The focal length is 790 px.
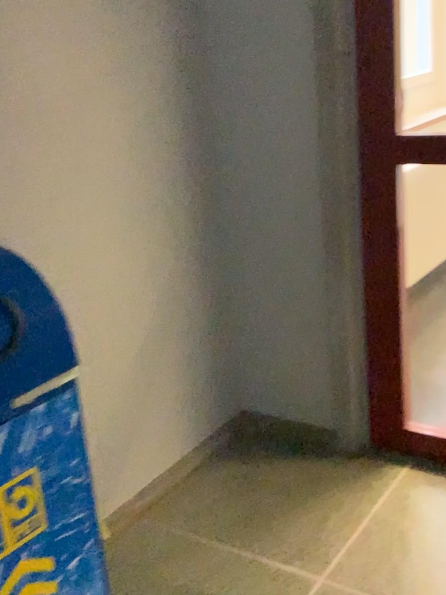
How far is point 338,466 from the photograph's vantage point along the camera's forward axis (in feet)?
8.99

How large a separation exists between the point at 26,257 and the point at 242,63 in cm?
97

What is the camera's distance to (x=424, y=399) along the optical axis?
3.04m

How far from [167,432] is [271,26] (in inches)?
53.9

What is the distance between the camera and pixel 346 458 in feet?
9.08

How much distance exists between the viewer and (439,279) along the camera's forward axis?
4438 millimetres

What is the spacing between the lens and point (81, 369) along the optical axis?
2.32 metres

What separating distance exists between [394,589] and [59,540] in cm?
102

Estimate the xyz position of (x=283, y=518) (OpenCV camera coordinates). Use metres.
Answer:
(0.18, 0.68, 2.47)

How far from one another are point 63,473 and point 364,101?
57.4 inches

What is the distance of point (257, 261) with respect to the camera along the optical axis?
9.03 feet

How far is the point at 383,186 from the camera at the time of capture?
94.5 inches

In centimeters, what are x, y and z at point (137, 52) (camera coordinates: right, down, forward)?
(-26, -74, 237)

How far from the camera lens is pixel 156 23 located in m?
2.43

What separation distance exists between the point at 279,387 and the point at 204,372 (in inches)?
10.8

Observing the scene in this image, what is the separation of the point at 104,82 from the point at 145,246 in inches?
20.7

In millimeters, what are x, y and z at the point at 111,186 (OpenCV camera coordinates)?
(-329, -328, 2340)

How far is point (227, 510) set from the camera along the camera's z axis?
8.32 ft
